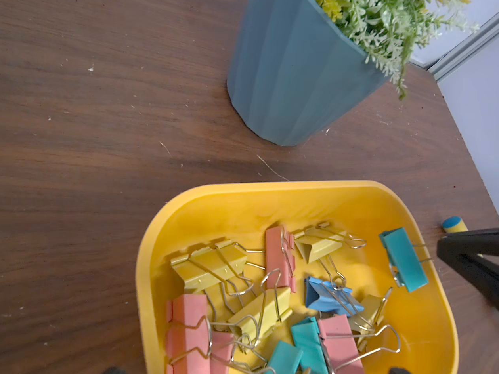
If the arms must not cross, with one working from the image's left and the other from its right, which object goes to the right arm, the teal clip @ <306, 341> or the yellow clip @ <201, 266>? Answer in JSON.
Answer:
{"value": "the teal clip"}
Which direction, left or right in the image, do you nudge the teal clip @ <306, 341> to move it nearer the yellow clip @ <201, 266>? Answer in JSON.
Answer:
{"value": "left"}
